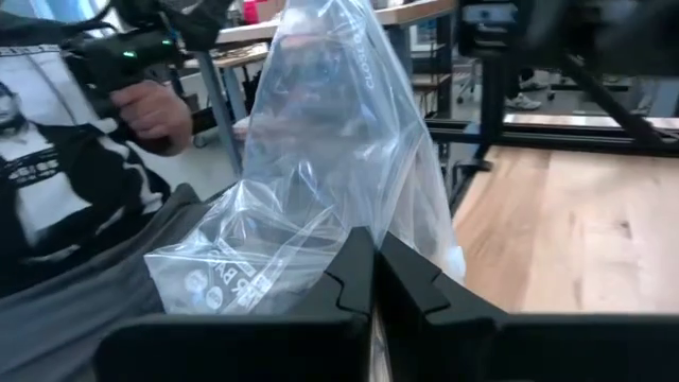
[request] Which is closer to where the photo was taken from, the spot at pixel (507,124) or the spot at pixel (362,265)?
[reply] spot at pixel (362,265)
[request] Which is closer to where the photo was taken from, the spot at pixel (487,96) or the spot at pixel (641,173)?
[reply] spot at pixel (641,173)
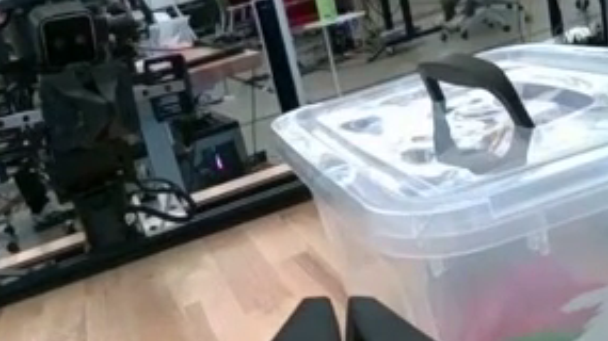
[request] Which is closer to where the photo was taken from, the spot at pixel (598,96) or the spot at pixel (295,199)?
[reply] spot at pixel (598,96)
[request] Which is closer to where the photo was taken from, the spot at pixel (519,263) or the spot at pixel (393,41)?
[reply] spot at pixel (519,263)
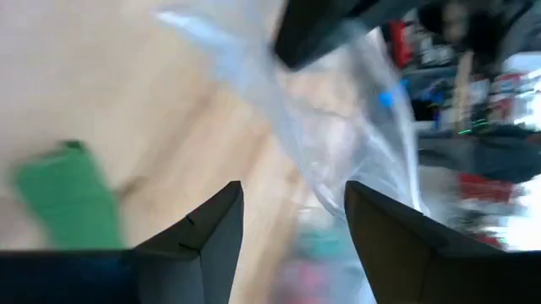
[request] Which is closer to where the photo was taken from, the spot at pixel (44,195) or the spot at pixel (284,228)?
[reply] spot at pixel (44,195)
[request] Which is closer to where the photo was taken from, the spot at pixel (62,223) or the spot at pixel (294,61)?
[reply] spot at pixel (294,61)
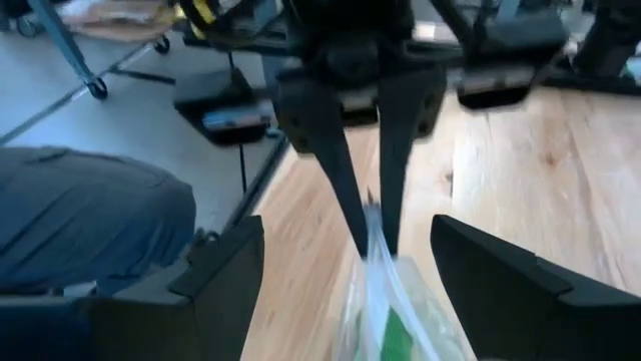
[request] Which is closer to where the photo was taken from, the spot at pixel (156,33) or the spot at pixel (211,234)?
[reply] spot at pixel (211,234)
[request] Which is closer to where the photo was taken from, the spot at pixel (318,214) or the spot at pixel (571,103)?
[reply] spot at pixel (318,214)
